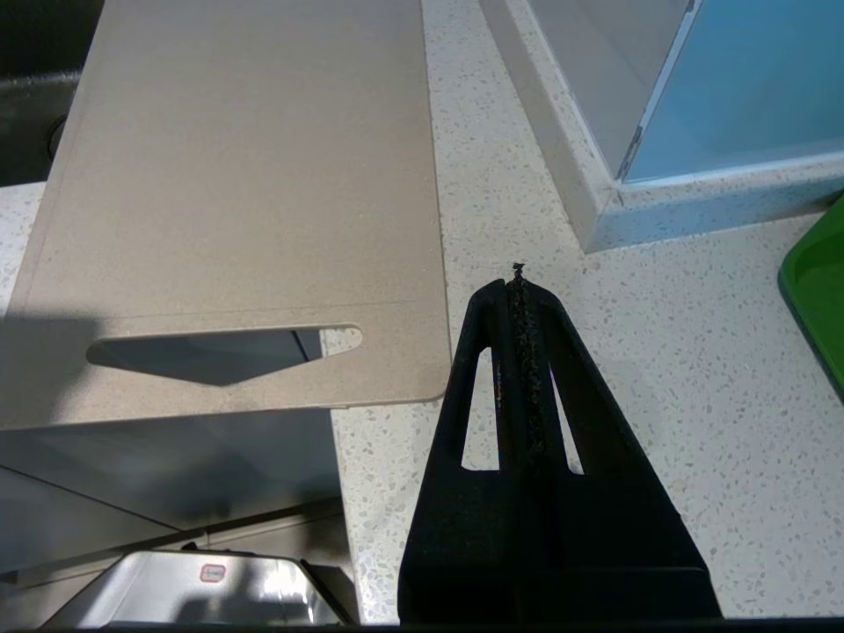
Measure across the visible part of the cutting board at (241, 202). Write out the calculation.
Actual size ~ 26.0 cm
Edge pixels: (36, 216), (436, 189)
Size in pixels = sqrt((436 - 36)**2 + (216 - 189)**2) = 401 px
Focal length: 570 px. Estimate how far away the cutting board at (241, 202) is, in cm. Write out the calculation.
Depth = focal length * actual size / size in pixels = 570 * 26.0 / 401 = 37.0 cm
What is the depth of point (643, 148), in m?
0.311
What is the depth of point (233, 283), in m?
0.342
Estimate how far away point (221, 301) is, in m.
0.336
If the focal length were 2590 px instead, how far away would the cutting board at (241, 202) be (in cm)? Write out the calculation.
Depth = focal length * actual size / size in pixels = 2590 * 26.0 / 401 = 167.9 cm
